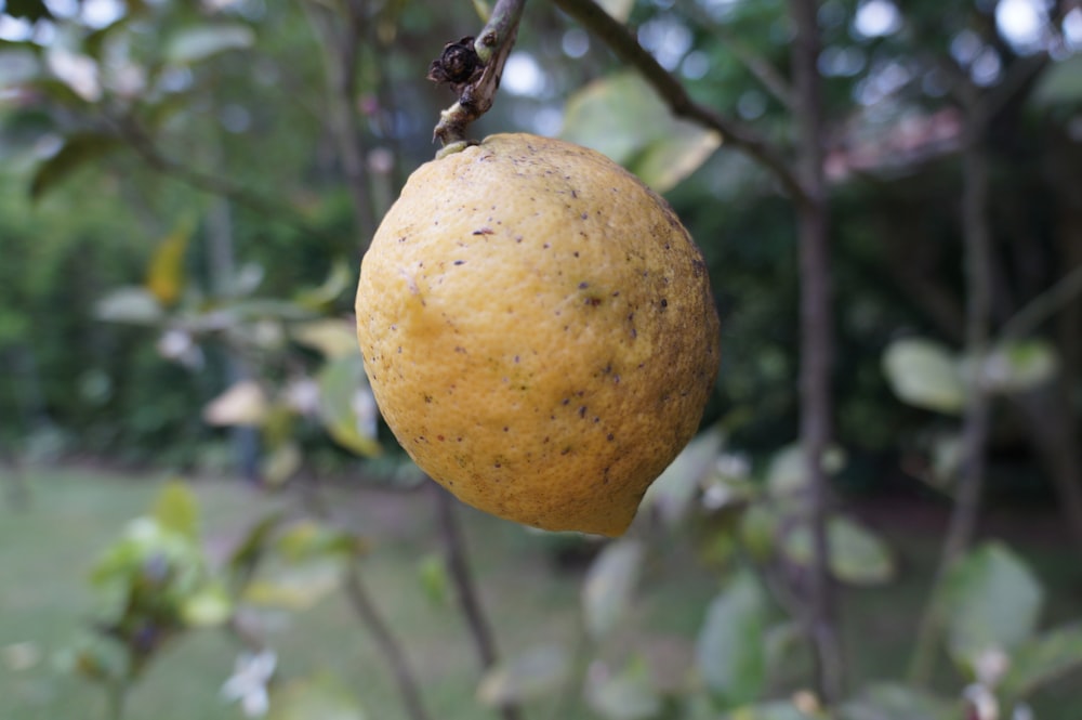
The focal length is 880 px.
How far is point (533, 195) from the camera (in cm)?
16.4
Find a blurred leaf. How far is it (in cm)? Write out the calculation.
Pixel: (636, 130)
Edges: (570, 97), (702, 162)
Apparent span = √((702 − 570)² + (162 − 97)²) = 147 px
Actual span ≈ 4.4 cm
Depth = focal length × actual span / apparent span = 880 × 4.4 / 147 = 26.3 cm
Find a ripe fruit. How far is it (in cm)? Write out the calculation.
Pixel: (536, 332)
Edges: (467, 151), (617, 534)
Apparent span = √((617 − 467)² + (534 − 151)²) = 411 px
Actual span ≈ 7.7 cm
Depth = focal length × actual span / apparent span = 880 × 7.7 / 411 = 16.5 cm
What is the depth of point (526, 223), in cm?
16.3
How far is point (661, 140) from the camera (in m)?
0.27
